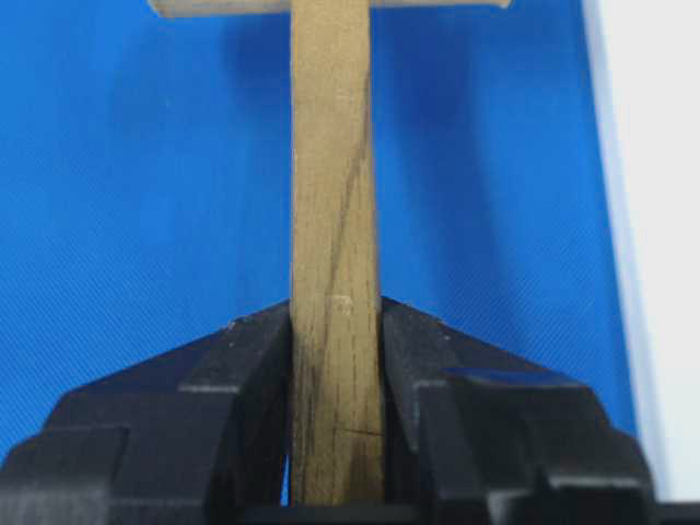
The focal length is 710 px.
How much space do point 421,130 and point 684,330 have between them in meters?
0.105

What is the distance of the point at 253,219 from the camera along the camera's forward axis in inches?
8.95

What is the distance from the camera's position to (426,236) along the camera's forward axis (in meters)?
0.228

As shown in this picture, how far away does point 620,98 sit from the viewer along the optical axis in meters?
0.246

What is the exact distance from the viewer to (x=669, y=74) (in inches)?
9.84

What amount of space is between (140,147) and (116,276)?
0.045 m

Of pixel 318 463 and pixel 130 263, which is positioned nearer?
pixel 318 463

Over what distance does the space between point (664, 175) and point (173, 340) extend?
0.553 ft

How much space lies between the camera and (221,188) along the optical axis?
9.12 inches

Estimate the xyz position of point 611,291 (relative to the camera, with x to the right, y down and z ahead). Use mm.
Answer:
(83, 6, 221)

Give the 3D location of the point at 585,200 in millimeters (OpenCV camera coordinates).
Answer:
(78, -23, 231)

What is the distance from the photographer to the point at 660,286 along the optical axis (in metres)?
0.224

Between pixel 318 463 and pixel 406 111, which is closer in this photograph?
pixel 318 463

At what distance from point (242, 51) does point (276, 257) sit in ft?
0.253

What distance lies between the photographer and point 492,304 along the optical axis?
22.1cm

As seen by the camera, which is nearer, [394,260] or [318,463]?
[318,463]

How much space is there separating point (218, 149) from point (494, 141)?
0.302 ft

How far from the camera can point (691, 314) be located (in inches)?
8.74

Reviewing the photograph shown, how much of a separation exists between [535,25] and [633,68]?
38 mm

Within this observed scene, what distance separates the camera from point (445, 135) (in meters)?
0.238

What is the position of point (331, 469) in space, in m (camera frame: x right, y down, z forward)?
(-0.002, 0.034, 0.122)
